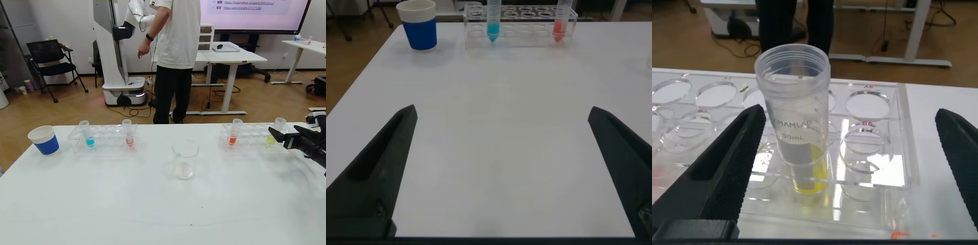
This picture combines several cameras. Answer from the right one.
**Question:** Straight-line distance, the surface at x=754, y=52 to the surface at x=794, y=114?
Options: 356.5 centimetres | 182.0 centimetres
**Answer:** 182.0 centimetres

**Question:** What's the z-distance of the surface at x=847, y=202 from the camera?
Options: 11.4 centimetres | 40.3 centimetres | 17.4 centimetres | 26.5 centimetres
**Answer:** 17.4 centimetres

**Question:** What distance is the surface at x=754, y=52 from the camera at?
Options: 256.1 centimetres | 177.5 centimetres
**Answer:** 177.5 centimetres

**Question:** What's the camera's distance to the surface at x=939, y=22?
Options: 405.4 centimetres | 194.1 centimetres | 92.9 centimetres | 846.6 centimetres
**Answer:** 194.1 centimetres

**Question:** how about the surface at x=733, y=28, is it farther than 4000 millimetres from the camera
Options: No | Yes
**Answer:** No

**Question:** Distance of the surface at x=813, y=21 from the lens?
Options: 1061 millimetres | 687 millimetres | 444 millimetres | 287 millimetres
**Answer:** 1061 millimetres

